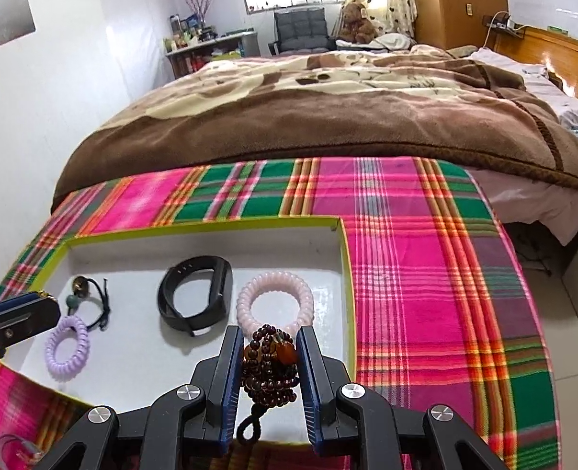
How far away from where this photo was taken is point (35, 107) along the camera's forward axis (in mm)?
1003

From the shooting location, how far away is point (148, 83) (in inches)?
76.64

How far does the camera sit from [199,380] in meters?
0.079

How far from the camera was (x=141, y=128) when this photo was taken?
73.6 cm

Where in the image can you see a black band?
(195,294)

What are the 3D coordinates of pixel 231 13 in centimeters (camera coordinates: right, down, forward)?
(-49.3, -213.9, 219.7)

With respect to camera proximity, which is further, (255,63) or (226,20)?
(226,20)

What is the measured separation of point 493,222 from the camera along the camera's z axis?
9.07 inches

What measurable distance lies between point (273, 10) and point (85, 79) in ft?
5.856

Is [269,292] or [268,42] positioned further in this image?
[268,42]

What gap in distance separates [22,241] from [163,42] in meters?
2.053

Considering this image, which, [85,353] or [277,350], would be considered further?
[85,353]

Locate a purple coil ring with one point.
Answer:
[66,348]

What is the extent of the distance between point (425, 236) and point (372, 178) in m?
0.098

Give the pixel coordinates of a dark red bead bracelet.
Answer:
(269, 366)

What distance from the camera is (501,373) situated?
13.0 cm

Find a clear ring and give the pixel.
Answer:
[13, 450]

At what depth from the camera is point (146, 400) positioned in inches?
5.73

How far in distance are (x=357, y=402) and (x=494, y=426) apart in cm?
12.1

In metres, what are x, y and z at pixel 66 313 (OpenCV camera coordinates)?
(-0.206, 0.068, 0.209)

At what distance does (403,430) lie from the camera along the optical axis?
2.39 inches

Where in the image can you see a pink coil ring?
[275, 301]
